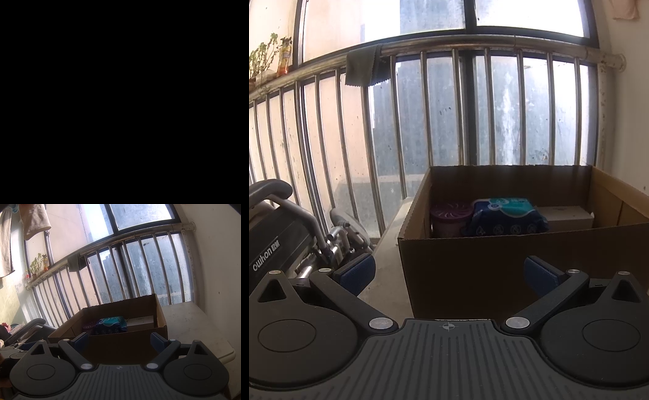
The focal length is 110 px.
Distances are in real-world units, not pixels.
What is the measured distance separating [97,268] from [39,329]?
26.72 inches

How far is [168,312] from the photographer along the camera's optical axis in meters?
0.452

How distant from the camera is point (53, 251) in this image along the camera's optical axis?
106.5 cm

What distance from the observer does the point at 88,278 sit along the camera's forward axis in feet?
3.212

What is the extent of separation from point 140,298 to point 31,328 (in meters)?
0.544

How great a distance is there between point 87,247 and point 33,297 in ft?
3.867

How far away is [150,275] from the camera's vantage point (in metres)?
0.815

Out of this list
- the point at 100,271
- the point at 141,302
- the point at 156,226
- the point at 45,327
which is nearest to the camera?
the point at 141,302

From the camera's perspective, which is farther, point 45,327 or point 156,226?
point 156,226

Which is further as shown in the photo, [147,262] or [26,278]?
[26,278]

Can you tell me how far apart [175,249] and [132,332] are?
2.542 ft

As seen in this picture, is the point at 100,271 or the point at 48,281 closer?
the point at 100,271

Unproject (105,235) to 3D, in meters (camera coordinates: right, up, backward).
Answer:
(-0.131, 0.647, -0.865)

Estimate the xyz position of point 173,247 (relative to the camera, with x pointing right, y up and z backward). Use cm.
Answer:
(40.0, 44.0, -67.8)

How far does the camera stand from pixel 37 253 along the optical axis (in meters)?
1.091

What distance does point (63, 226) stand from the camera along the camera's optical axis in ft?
3.001

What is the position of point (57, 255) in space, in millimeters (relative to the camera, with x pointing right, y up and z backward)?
(-719, 597, -1069)

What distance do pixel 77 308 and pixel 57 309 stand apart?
0.313 metres

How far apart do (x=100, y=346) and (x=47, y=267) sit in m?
1.302

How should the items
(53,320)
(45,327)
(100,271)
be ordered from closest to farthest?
(45,327) < (100,271) < (53,320)

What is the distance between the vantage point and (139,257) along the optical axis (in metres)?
0.842

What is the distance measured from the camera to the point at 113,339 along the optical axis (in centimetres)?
22.6

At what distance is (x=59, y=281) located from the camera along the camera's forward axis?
43.20 inches
